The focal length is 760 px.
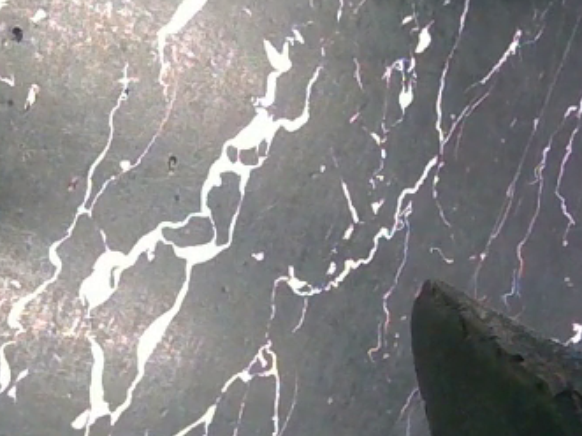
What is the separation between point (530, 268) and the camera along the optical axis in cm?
34.4

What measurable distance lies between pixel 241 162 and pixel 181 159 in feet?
0.074

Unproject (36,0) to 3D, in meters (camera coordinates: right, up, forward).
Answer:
(-0.075, 0.064, 0.216)

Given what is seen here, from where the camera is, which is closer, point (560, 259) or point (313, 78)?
point (313, 78)

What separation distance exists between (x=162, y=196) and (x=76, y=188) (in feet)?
0.096

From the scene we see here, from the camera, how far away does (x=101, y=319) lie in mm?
248

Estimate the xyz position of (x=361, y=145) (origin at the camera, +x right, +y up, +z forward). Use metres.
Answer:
(0.025, 0.027, 0.286)

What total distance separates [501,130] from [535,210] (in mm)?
42

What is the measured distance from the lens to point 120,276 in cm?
24.8

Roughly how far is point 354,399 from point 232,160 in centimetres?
11.4

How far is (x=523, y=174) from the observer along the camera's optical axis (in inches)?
13.02

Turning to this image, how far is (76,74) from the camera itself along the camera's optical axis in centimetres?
22.7

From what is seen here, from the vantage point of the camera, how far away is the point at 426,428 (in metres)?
0.333

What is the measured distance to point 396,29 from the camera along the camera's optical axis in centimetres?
28.3

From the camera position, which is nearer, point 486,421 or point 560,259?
point 486,421

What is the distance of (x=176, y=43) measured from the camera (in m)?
0.241

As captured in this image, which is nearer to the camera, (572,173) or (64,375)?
(64,375)

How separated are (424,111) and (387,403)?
11.9cm

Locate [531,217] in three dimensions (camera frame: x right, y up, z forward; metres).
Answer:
(0.102, 0.001, 0.338)

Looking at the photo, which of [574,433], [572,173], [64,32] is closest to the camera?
[574,433]

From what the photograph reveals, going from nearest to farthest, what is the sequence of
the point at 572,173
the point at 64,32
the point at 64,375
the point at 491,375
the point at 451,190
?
the point at 491,375, the point at 64,32, the point at 64,375, the point at 451,190, the point at 572,173

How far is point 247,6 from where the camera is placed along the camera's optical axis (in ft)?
0.824

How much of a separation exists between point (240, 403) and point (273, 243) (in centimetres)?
6.1
